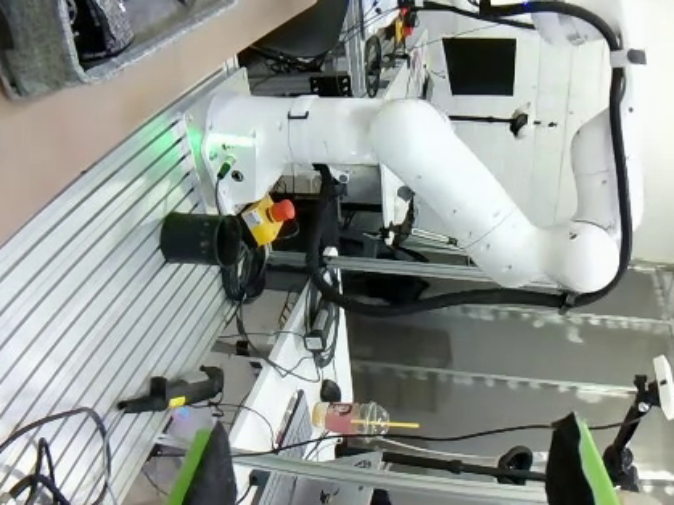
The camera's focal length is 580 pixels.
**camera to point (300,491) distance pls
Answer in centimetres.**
114.0 centimetres.

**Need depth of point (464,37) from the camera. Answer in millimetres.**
2599 millimetres.

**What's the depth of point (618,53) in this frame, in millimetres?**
723 millimetres.

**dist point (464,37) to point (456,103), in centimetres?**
78.5 centimetres.

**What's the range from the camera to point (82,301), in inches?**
27.3 inches.

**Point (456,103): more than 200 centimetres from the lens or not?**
Yes.

